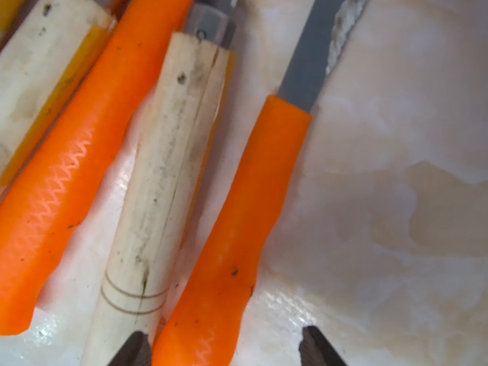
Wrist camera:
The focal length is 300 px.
[INFO] depth at the orange-handled sickle @ <238, 219>: 0.10 m
[INFO] Image vertical correction to aim the jaws at the orange-handled sickle @ <238, 219>: Up
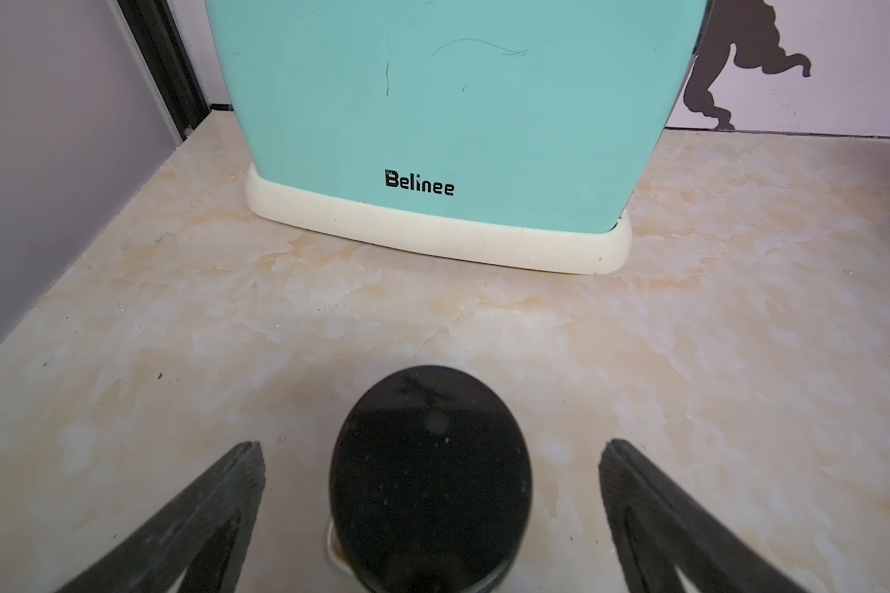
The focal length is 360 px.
[INFO] depth at the mint toaster @ <437, 90>: 0.17 m
[INFO] Image vertical correction to aim the jaws at the mint toaster @ <437, 90>: Up
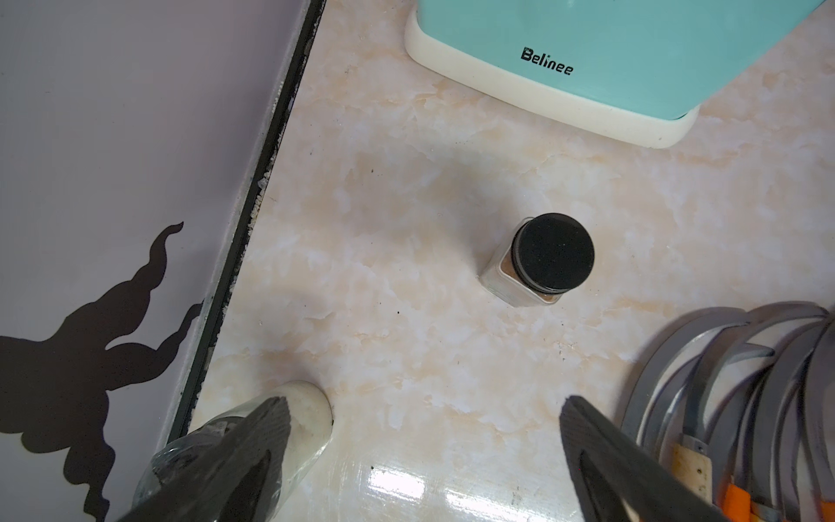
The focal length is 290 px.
[INFO] depth at the black-lidded spice jar @ <542, 259>: 0.16 m
[INFO] Image vertical correction to aim the jaws at the black-lidded spice jar @ <542, 259>: Up
